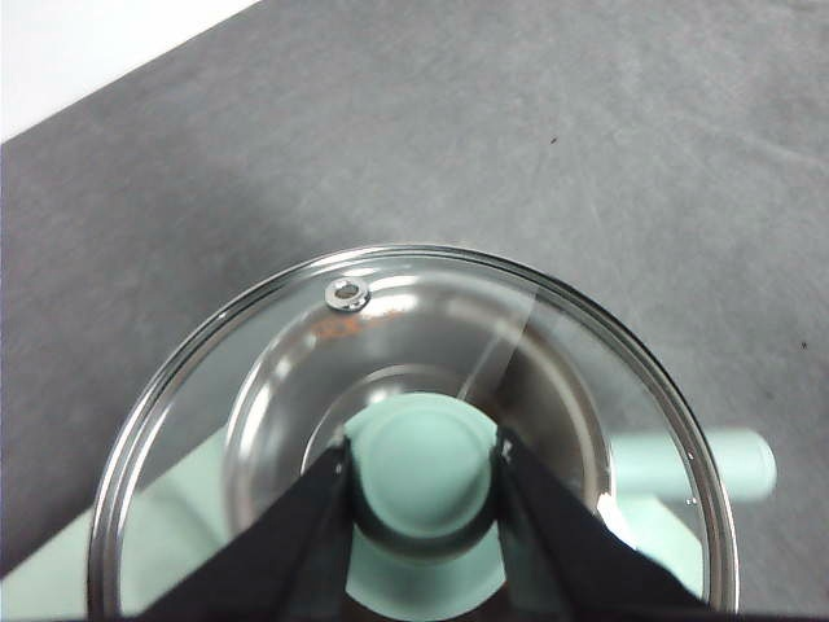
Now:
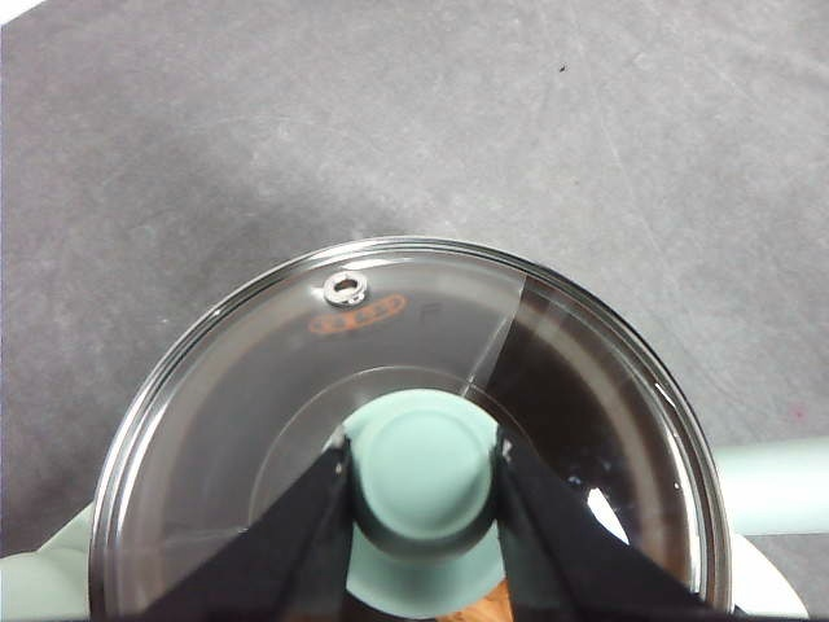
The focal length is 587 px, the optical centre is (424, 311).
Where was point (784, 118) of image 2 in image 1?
[735, 187]
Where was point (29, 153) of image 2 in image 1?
[120, 191]
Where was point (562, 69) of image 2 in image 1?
[554, 141]
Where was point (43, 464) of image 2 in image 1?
hidden
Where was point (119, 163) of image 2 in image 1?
[194, 203]
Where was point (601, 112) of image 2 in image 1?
[584, 176]
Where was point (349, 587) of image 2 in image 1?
moved
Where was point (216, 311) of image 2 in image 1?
moved
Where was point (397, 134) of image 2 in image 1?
[417, 188]
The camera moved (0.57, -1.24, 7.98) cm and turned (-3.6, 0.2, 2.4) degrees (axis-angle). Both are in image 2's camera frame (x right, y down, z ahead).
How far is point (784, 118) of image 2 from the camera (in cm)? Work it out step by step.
Same point in image 1: (735, 187)
Lens distortion: small
Corrected for the turn = (735, 187) rotated by (3.6, -0.2, -2.4) degrees = (731, 135)
Disparity in x = 731 - 784 = -53 px
Pixels from centre = 731 - 424 = 307 px
Depth = (focal length * move right - pixels from centre * move ahead) / disparity = (587 * 0.57 - 307 * 7.98) / (-53) = (334.59 - 2449.86) / (-53) = -2115.27 / (-53) = 39.9 cm
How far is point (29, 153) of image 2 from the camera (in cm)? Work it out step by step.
Same point in image 1: (120, 191)
Lens distortion: small
Corrected for the turn = (120, 191) rotated by (3.6, -0.2, -2.4) degrees = (107, 165)
Disparity in x = 107 - 29 = 78 px
Pixels from centre = 107 - 424 = -317 px
Depth = (focal length * move right - pixels from centre * move ahead) / disparity = (587 * 0.57 - (-317) * 7.98) / 78 = (334.59 - (-2529.66)) / 78 = 2864.25 / 78 = 36.7 cm
